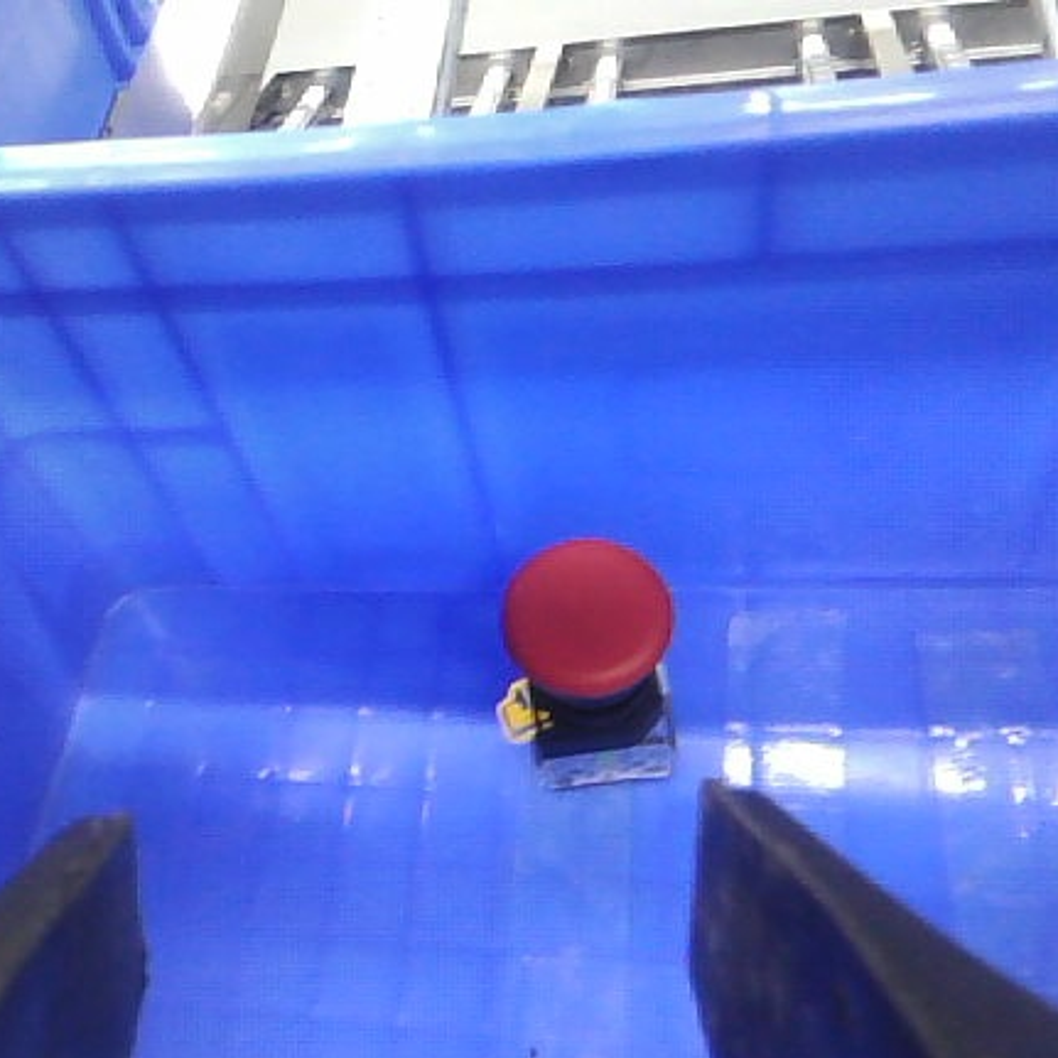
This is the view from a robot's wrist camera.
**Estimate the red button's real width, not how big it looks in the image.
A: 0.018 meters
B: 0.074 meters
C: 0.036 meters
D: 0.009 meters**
C

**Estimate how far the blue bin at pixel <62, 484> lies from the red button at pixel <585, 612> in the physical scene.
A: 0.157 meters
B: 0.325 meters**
A

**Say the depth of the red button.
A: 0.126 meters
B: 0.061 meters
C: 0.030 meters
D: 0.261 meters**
D

